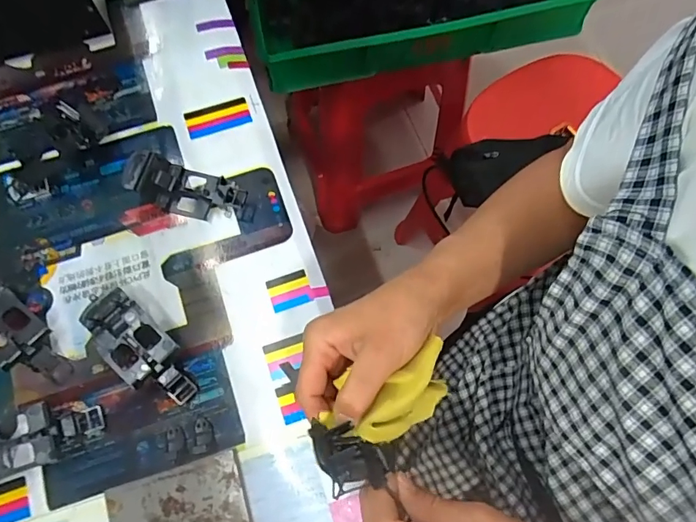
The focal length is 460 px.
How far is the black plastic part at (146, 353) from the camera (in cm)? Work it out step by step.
Edge pixels: (91, 302), (190, 401)
Physical span ≈ 11.3 cm
Apparent span = √((190 - 91)² + (401 - 302)²) = 140 px
Depth = focal length × physical span / apparent span = 460 × 11.3 / 140 = 37.1 cm
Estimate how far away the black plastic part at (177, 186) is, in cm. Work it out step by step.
Edge pixels: (124, 169), (242, 213)
Physical span ≈ 11.5 cm
Apparent span = √((242 - 124)² + (213 - 169)²) = 126 px
Depth = focal length × physical span / apparent span = 460 × 11.5 / 126 = 42.0 cm
